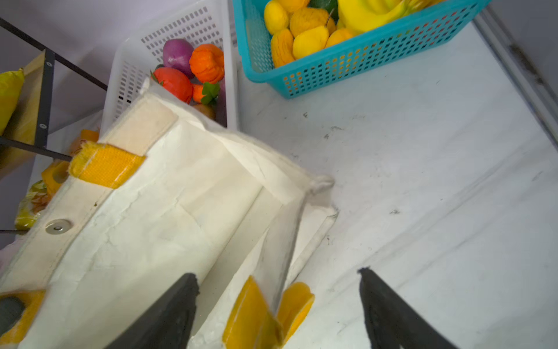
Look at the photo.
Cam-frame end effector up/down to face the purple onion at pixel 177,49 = Up.
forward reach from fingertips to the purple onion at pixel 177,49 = 388 millimetres.
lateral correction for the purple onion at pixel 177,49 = Left.
